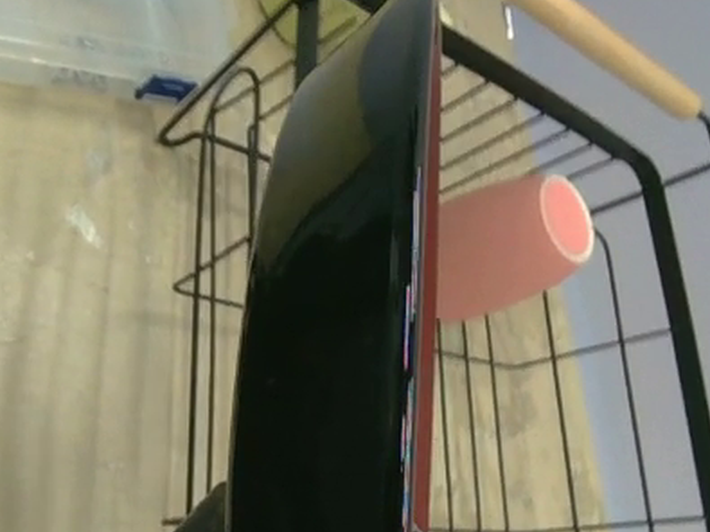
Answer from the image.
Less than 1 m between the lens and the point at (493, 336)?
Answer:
Yes.
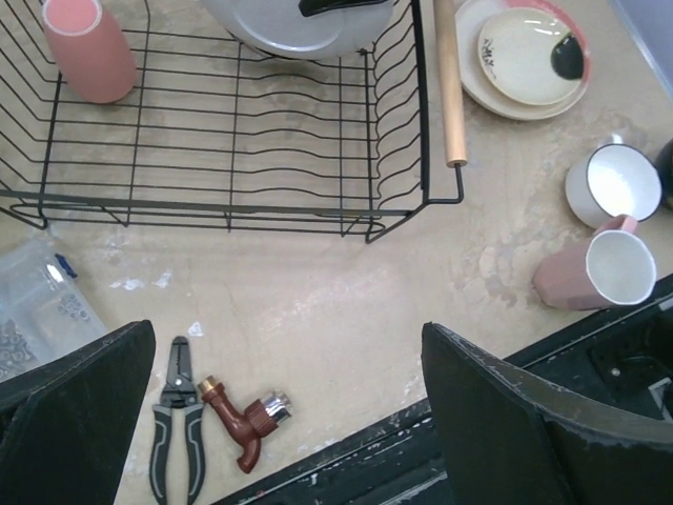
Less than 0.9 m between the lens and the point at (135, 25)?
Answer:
Yes.
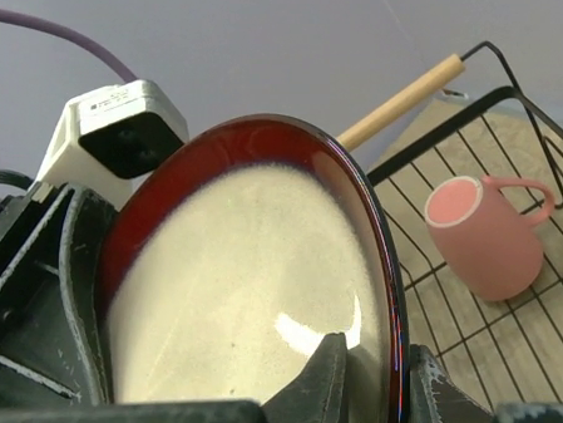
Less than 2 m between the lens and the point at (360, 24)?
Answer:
Yes.
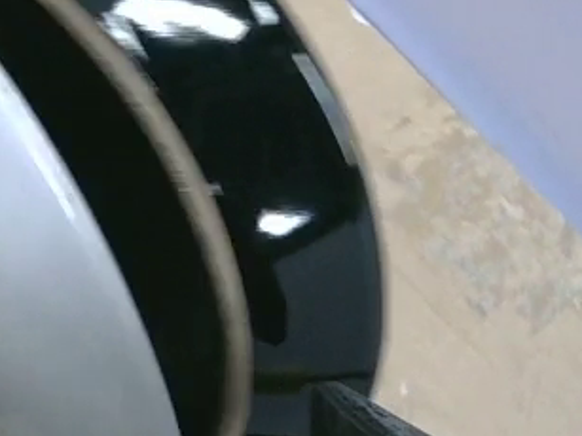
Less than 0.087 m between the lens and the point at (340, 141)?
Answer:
No.
